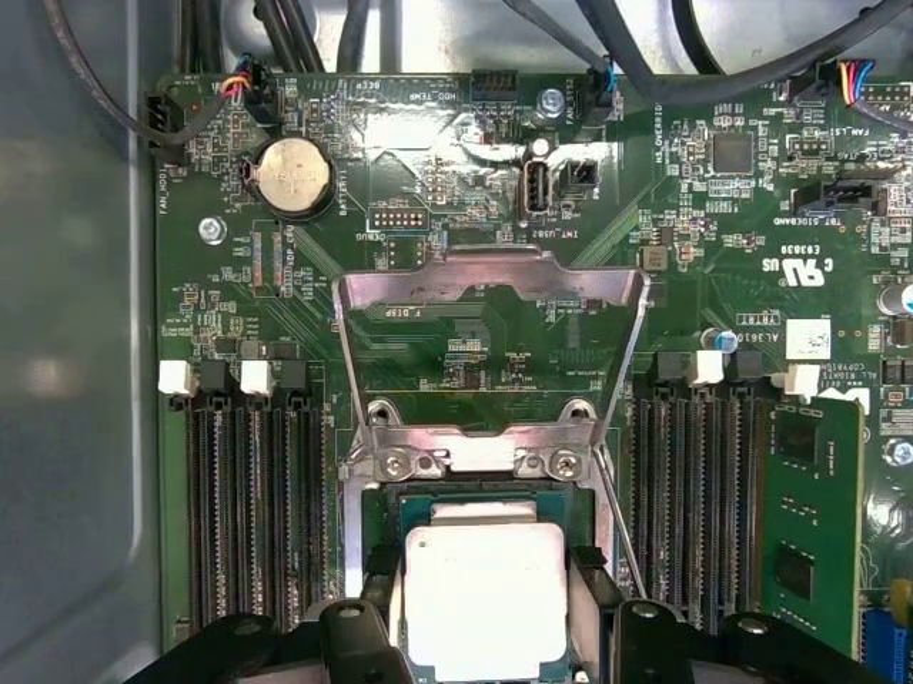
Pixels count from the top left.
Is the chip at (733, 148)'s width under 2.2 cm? yep
